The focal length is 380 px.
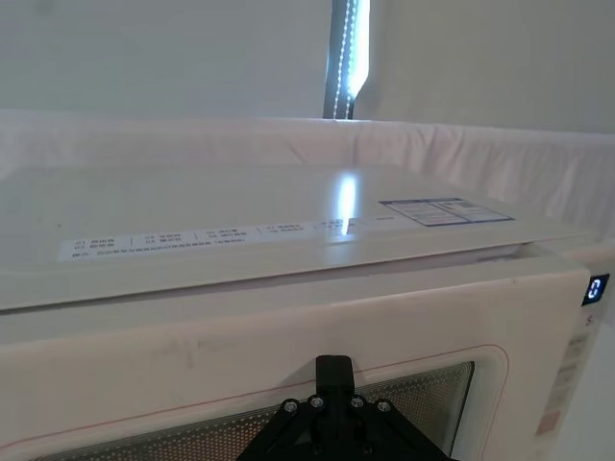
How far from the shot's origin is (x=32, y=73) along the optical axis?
550 mm

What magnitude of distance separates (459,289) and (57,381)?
17.9cm

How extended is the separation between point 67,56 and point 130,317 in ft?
1.902

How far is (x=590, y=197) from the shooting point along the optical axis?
80.9 centimetres

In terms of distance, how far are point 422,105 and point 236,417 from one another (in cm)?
78.5

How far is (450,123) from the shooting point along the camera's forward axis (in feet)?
2.818

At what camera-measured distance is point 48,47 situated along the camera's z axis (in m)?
0.550

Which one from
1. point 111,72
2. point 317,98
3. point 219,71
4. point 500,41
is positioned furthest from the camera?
point 500,41

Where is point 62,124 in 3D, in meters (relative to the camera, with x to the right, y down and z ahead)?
(-0.259, -0.112, 0.395)

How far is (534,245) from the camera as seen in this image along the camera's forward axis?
0.249 meters

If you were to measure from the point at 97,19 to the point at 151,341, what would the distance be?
1.972 ft

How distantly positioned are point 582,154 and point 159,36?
81.2 cm

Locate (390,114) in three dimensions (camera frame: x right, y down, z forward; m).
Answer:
(0.167, -0.243, 0.795)

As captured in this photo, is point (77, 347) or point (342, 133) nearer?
point (77, 347)

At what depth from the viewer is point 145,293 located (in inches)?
6.69

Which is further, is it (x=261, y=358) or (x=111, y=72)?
(x=111, y=72)

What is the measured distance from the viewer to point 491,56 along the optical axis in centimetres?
83.7

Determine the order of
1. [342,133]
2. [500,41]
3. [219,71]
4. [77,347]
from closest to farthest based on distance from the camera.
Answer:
[77,347] < [342,133] < [219,71] < [500,41]

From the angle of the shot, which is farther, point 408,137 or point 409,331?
point 408,137

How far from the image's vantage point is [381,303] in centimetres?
17.7

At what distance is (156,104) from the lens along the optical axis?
0.637 metres

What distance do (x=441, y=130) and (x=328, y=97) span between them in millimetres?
249

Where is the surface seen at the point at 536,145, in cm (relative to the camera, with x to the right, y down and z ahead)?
(41.3, -15.6, 69.1)
